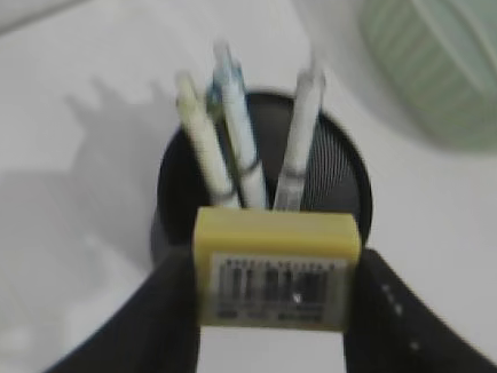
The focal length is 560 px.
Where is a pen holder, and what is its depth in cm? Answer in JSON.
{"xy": [337, 181], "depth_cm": 22.5}
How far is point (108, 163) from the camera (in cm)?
30.0
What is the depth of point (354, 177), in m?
0.224
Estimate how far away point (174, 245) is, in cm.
20.0
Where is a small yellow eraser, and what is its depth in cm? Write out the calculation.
Position in the image: (274, 268)
Endpoints: (196, 265), (352, 272)
Span in the image = sqrt((352 - 196)^2 + (272 - 265)^2) = 156 px
Physical span: about 3.0 cm
Depth = focal length * physical span / span in the image = 560 * 3.0 / 156 = 10.8 cm
